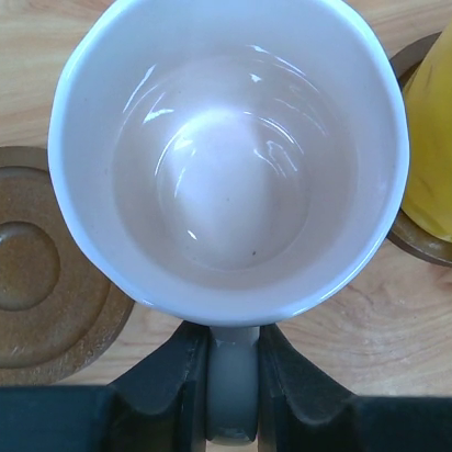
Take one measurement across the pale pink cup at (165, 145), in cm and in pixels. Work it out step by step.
Actual size: about 8.3 cm
Opposite edges: (60, 75), (356, 272)
Size in the image = sqrt((356 - 60)^2 + (272 - 75)^2) = 356 px
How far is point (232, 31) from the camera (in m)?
0.115
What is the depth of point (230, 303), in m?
0.108
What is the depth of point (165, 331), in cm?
19.8
